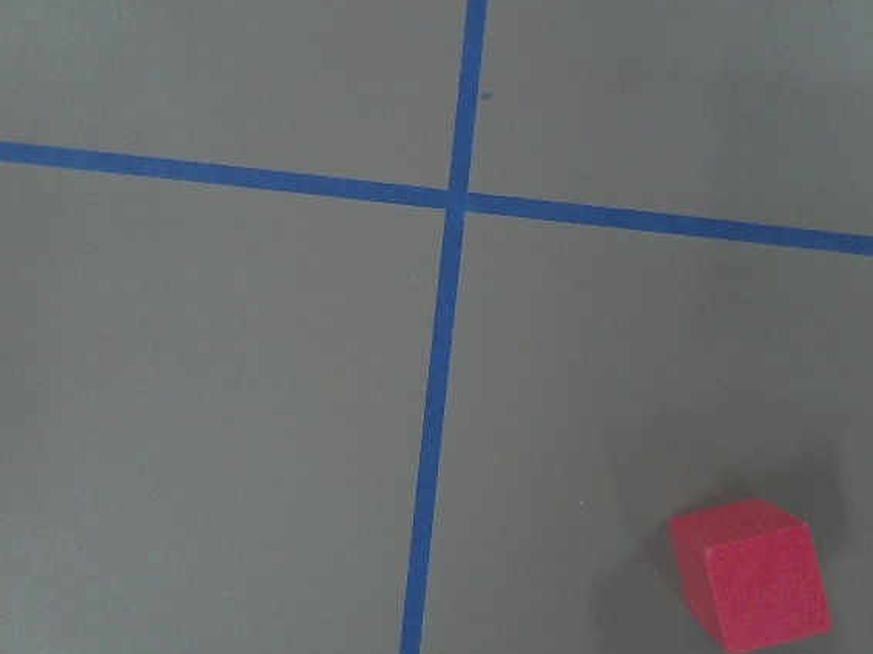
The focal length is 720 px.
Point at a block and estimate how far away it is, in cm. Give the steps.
Pixel: (747, 559)
Opposite edges: (733, 502), (767, 647)
Size in the image = √((767 − 733)² + (647 − 502)²) = 149 px
Physical size ≈ 6.8 cm
Depth = focal length × physical size ÷ size in the image = 720 × 6.8 ÷ 149 = 32.9 cm
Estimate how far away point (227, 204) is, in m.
0.362
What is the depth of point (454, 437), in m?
0.363
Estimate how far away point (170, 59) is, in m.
0.362
